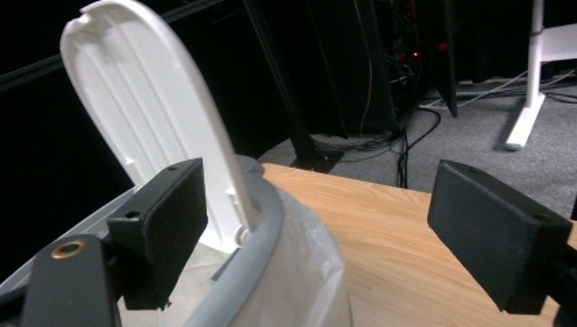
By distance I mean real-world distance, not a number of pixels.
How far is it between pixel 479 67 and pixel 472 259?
2.164 meters

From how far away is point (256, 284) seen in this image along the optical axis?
0.136 meters

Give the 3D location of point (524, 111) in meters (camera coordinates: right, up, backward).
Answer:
(1.188, 0.261, -1.473)

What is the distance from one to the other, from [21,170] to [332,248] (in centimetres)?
111.9

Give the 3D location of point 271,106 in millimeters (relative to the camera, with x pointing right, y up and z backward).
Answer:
(-93, 316, -1666)

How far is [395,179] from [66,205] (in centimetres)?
136.2

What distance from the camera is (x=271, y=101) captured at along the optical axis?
1655 millimetres

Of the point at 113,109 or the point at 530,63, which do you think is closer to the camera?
the point at 113,109

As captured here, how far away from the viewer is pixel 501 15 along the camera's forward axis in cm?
161.1

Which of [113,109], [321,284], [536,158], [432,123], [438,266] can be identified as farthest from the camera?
[432,123]

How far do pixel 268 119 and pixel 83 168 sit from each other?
0.915 meters

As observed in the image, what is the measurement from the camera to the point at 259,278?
13.8 centimetres

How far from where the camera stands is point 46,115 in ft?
3.068

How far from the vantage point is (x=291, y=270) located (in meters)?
0.158

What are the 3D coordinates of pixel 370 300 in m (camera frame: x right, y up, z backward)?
(0.102, -0.169, -0.363)

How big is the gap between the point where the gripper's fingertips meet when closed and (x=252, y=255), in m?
0.055

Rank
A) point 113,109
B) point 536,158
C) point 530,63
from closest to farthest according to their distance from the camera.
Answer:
1. point 113,109
2. point 536,158
3. point 530,63

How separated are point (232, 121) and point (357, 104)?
67.5cm

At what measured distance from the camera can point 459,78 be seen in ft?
6.363

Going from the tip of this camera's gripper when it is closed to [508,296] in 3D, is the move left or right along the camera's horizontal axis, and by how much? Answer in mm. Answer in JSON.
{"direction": "right", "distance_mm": 42}

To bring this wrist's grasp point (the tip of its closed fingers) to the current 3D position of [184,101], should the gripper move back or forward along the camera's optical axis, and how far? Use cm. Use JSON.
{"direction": "forward", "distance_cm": 2.4}

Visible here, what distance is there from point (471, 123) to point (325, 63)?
0.865 m

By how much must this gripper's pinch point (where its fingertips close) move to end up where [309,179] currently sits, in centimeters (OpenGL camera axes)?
(3.7, -2.7, -51.4)

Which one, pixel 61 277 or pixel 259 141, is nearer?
pixel 61 277

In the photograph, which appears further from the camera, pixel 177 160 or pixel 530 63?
pixel 530 63

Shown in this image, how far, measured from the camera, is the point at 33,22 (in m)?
0.902

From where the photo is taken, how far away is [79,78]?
0.213 m
